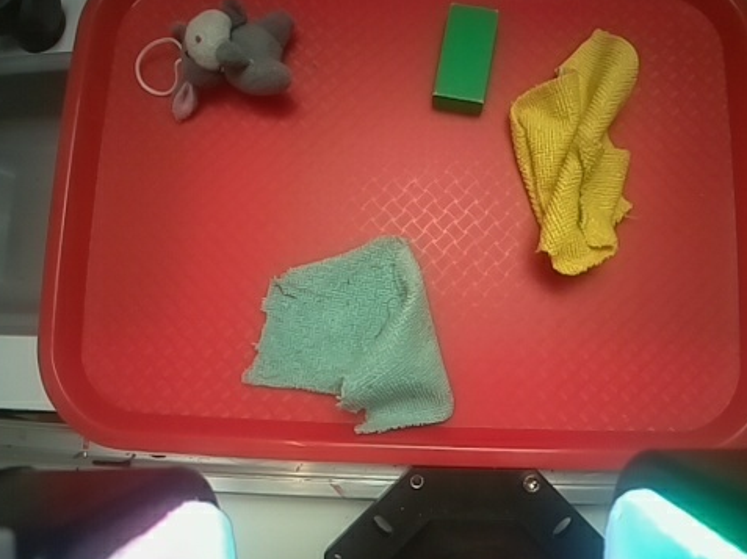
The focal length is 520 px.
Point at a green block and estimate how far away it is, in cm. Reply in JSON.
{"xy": [467, 58], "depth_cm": 29.6}
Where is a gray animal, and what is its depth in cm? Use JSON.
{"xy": [234, 52], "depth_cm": 26.3}
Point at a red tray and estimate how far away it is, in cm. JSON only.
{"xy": [102, 379], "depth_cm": 29.4}
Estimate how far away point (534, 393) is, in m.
0.287
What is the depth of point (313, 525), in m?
0.285
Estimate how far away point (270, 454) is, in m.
0.279
